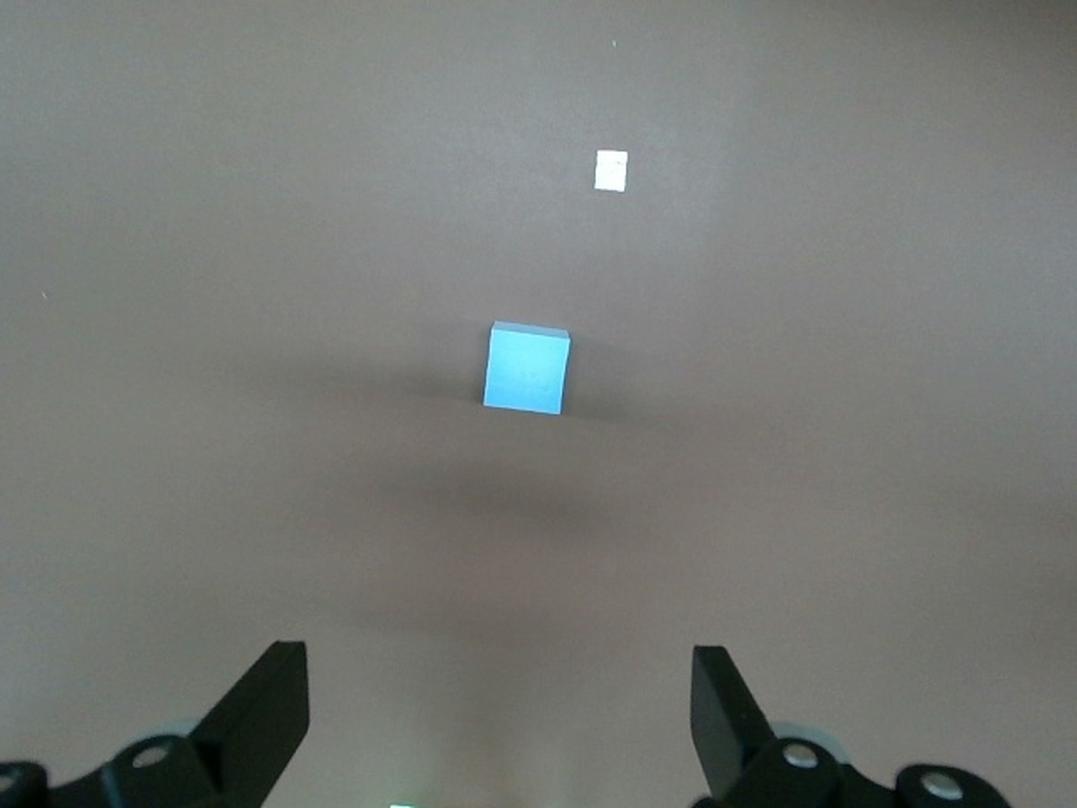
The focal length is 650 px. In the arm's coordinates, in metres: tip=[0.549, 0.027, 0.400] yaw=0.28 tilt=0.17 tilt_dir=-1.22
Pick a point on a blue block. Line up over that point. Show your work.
Blue block: at (529, 354)
Where the gripper would land: (524, 369)
Gap right in the image ≈ 0.005 m
Gap up in the image ≈ 0.012 m
Image right, in the arm's axes = (cos(yaw), sin(yaw)) = (cos(0.28), sin(0.28)) = (0.961, 0.276)
Image up, in the arm's axes = (-sin(yaw), cos(yaw)) = (-0.276, 0.961)
Move = gap right × image right + gap up × image up = 0.005 × (0.961, 0.276) + 0.012 × (-0.276, 0.961) = (0.001, 0.013) m
Target = tip + move = (0.549, 0.027) + (0.001, 0.013) = (0.550, 0.040) m
Distance to move = √(0.001² + 0.013²) = 0.013 m
Lined up to begin with (within 0.02 m)? 0.013 < 0.02, so yes
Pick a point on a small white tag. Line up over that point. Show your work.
Small white tag: at (611, 164)
Where the gripper would land: (524, 369)
Gap right in the image ≈ 0.073 m
Gap up in the image ≈ 0.158 m
Image right, in the arm's axes = (cos(yaw), sin(yaw)) = (cos(0.28), sin(0.28)) = (0.961, 0.276)
Image up, in the arm's axes = (-sin(yaw), cos(yaw)) = (-0.276, 0.961)
Move = gap right × image right + gap up × image up = 0.073 × (0.961, 0.276) + 0.158 × (-0.276, 0.961) = (0.027, 0.172) m
Target = tip + move = (0.549, 0.027) + (0.027, 0.172) = (0.576, 0.199) m
Distance to move = √(0.027² + 0.172²) = 0.174 m
Lined up to begin with (within 0.02 m)? 0.174 ≥ 0.02, so no
